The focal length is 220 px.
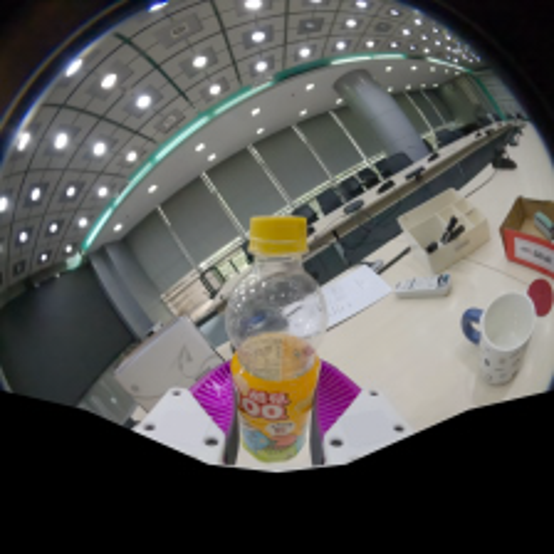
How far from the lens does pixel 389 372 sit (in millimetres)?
288

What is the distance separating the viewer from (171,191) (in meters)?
4.483

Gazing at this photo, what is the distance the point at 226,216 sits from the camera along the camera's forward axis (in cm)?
503.3

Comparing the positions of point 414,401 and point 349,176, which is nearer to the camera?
point 414,401

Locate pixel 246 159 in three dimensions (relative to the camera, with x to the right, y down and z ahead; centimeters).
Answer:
(-78.7, -293.8, 484.5)

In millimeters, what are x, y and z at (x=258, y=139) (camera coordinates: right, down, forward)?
(-481, -3472, 4697)

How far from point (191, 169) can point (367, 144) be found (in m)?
4.970

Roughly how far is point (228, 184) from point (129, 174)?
8.860 ft

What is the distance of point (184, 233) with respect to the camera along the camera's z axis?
4942 mm

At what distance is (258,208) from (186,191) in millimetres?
1886

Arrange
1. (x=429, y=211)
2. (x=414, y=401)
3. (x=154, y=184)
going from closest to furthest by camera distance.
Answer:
(x=414, y=401) → (x=429, y=211) → (x=154, y=184)

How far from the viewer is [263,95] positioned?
2661 millimetres

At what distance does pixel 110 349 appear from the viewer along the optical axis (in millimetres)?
2995

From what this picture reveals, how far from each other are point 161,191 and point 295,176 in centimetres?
328.9

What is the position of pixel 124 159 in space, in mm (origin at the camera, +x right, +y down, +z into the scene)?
(-2127, -1628, 2078)

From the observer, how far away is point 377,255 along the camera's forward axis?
27.35 inches

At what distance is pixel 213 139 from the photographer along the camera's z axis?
3.406 meters

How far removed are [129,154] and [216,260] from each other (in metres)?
3.423

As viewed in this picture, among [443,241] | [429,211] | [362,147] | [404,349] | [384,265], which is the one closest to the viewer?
[404,349]

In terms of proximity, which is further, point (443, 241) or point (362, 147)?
point (362, 147)

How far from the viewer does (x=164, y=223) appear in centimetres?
479.1

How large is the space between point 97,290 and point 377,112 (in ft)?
22.436

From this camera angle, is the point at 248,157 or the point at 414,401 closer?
the point at 414,401
